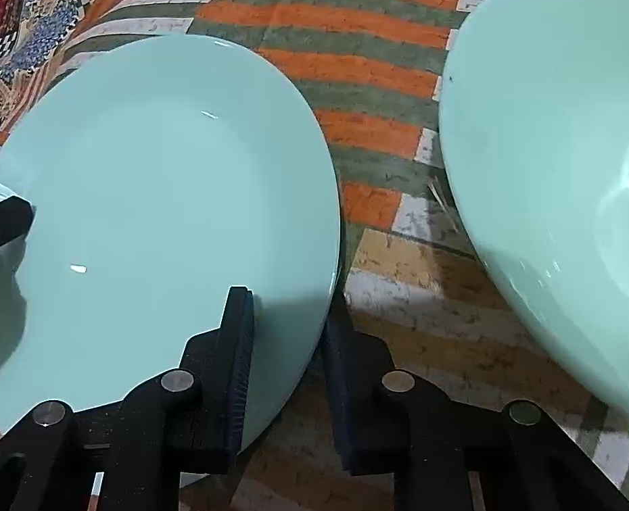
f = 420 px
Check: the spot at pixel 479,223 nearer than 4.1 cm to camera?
No
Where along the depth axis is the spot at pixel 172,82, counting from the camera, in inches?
The camera is 5.9 in from the spot at pixel 172,82.
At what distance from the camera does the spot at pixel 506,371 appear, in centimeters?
Roughly 10.3 cm.
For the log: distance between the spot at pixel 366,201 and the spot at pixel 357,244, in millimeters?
Around 14 mm.
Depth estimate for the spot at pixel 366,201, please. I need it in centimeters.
Roughly 13.0 cm.
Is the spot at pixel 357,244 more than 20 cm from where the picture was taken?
No
